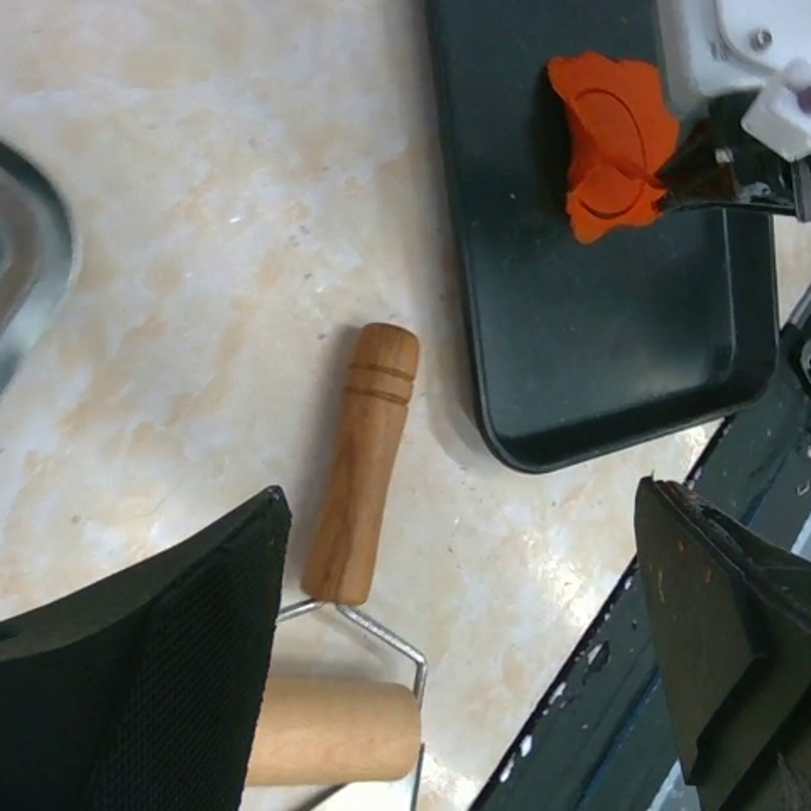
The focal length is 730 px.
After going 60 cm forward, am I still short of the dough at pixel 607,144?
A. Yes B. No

B. No

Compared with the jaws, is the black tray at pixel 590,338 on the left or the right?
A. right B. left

A. right

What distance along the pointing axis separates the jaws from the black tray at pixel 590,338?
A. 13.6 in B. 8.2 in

B. 8.2 in

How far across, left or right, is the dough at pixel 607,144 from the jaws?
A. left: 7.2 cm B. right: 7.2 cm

B. right: 7.2 cm

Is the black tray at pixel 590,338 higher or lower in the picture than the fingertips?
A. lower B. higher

B. higher

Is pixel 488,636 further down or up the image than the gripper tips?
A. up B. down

B. down

